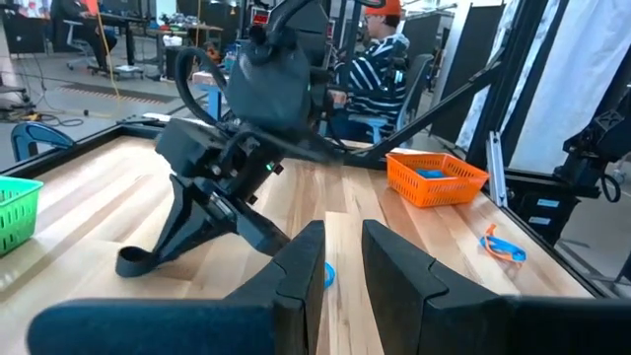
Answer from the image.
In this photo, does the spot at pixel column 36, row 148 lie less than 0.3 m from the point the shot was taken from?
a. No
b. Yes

a.

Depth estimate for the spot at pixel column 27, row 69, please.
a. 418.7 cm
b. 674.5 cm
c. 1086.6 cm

a.

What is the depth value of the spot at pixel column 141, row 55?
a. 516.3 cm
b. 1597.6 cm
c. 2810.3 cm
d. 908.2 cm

a.

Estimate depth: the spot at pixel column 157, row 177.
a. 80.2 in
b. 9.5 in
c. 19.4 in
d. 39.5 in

c.

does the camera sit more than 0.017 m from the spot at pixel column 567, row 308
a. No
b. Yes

b.

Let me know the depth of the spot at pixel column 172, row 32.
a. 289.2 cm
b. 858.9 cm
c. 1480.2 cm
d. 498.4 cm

d.

